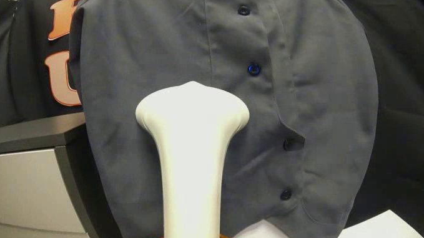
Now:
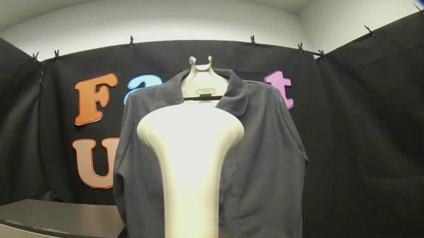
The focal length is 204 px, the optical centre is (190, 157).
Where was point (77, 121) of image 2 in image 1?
[50, 37]
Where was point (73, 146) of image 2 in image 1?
[46, 63]
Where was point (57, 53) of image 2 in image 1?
out of view
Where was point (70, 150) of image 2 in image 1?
[43, 69]
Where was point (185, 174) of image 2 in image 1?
moved
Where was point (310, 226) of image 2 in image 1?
hidden
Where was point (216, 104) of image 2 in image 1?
out of view
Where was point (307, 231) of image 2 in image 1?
hidden
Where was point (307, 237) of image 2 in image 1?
hidden
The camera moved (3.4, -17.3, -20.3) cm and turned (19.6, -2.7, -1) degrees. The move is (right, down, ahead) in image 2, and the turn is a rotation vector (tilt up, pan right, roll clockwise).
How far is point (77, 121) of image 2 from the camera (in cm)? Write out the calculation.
Match in image 1: (50, 37)
Lens distortion: too large to triangulate
Depth by eye: about 110.0 cm
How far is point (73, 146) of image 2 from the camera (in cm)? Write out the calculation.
Match in image 1: (46, 63)
Lens distortion: too large to triangulate
Depth by eye: about 110.2 cm
